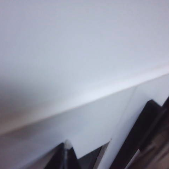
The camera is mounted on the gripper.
Q1. Point (8, 58) — depth, in meters? Tell me briefly.
A1. The depth of point (8, 58) is 0.057 m.

Q2. does the handle @ (141, 134) exceed 0.08 m in distance from the camera
(yes/no)
A2. yes

Q3. Which is the more faraway one, point (76, 20) or point (130, 33)? Tell me briefly.
A3. Of the pair point (76, 20) and point (130, 33), the one farther out is point (130, 33).

Q4. How far away does point (55, 57) sit from the point where this was shot, in meters? Tell me briefly.
A4. The camera is separated from point (55, 57) by 0.068 m.

Q5. How far back from the lens is point (60, 56), in meters? Tell me briefly.
A5. From where the picture was taken, point (60, 56) is about 0.069 m away.

Q6. what is distance of point (104, 51) to the camera
Answer in meters. Tell me briefly.
A6. The distance between the lens and point (104, 51) is 0.083 m.

Q7. Distance of point (92, 36) from the lens, in meters? Tell me briefly.
A7. In this image, the depth of point (92, 36) is roughly 0.074 m.

